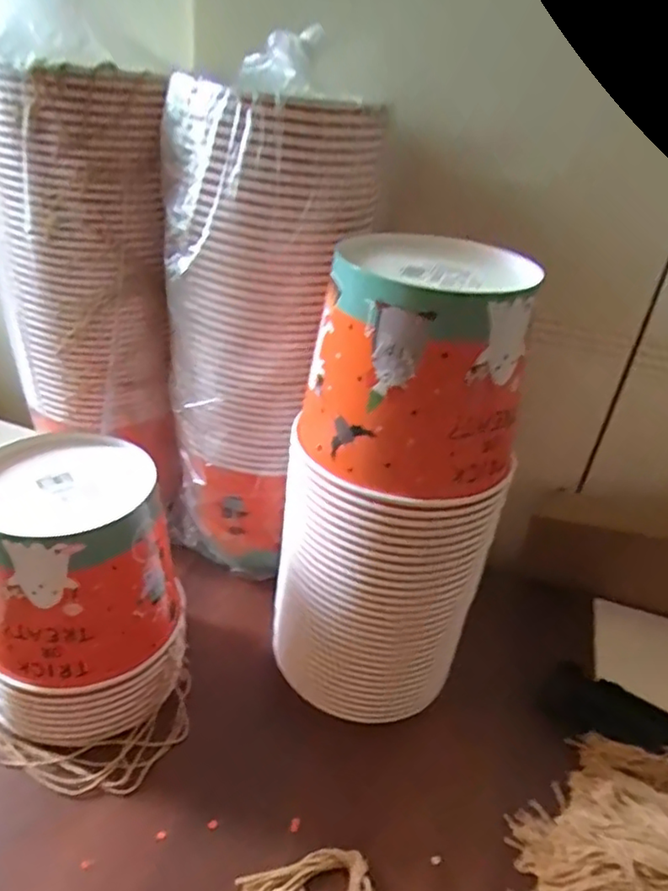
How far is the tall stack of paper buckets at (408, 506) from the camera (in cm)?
48.3
